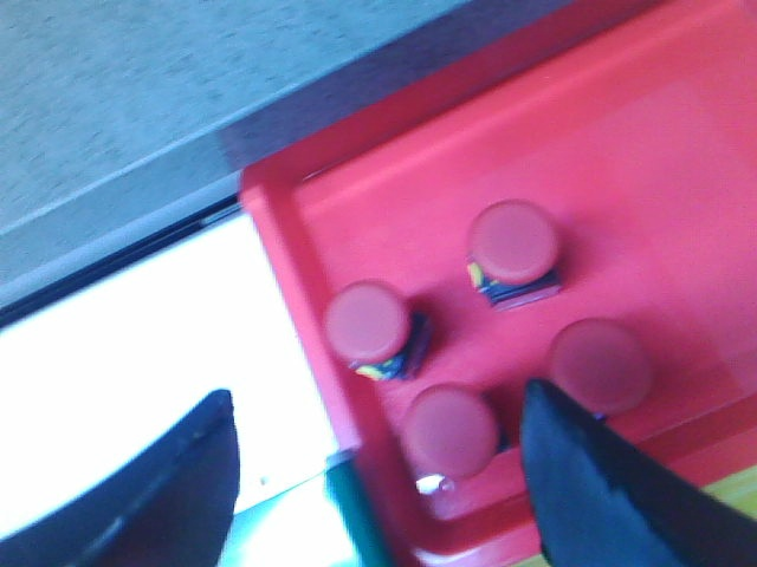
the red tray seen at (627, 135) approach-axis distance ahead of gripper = 24 cm
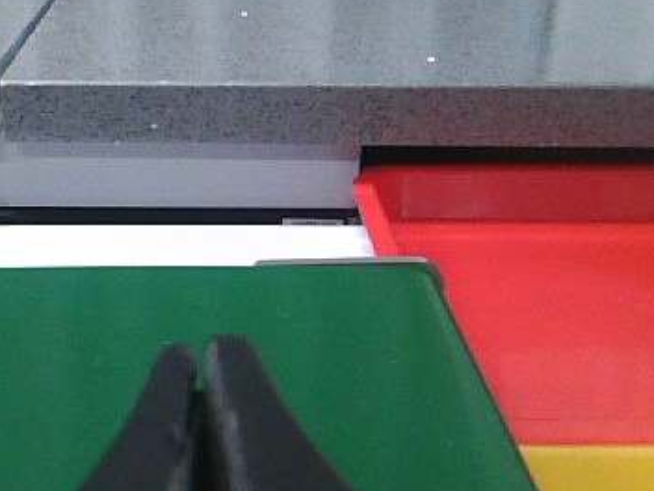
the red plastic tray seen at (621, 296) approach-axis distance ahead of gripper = 34 cm
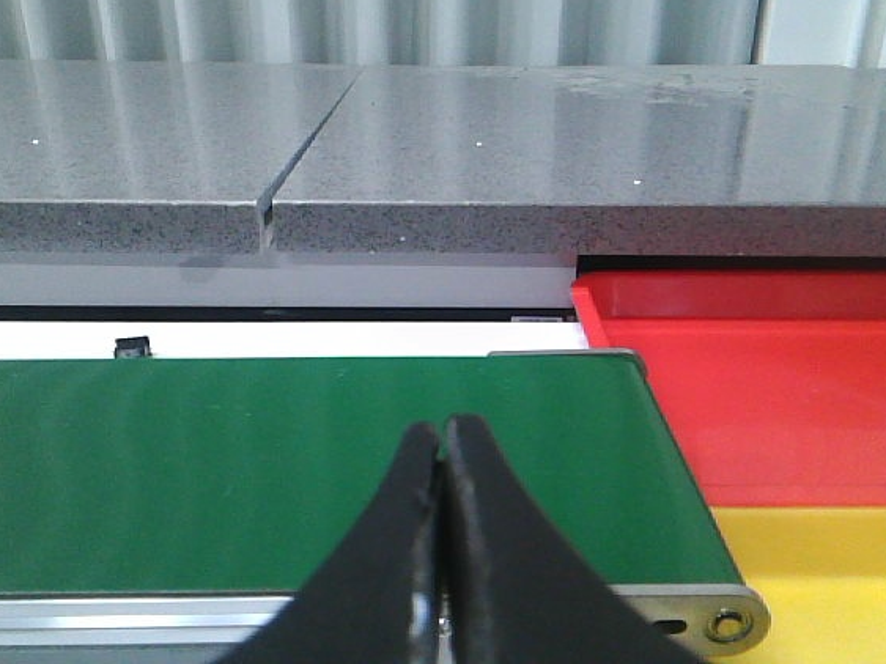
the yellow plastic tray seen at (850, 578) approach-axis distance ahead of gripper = 17 cm
